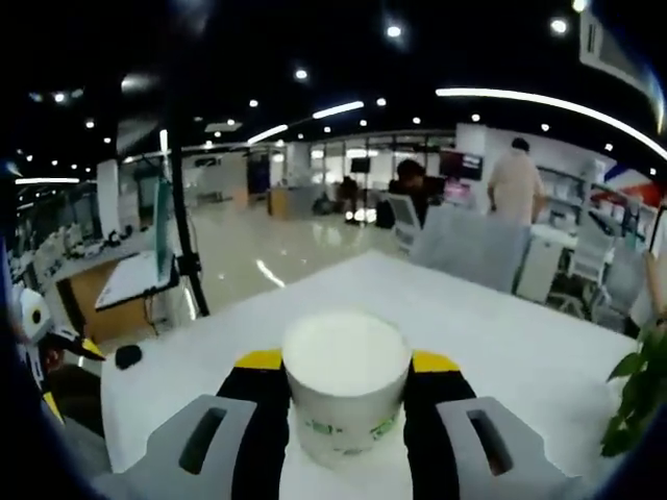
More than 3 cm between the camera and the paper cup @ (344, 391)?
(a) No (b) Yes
b
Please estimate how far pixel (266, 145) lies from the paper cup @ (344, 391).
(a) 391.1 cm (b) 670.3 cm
b
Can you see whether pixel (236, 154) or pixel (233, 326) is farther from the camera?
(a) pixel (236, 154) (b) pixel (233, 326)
a
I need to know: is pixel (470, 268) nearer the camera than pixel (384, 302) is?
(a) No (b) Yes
a
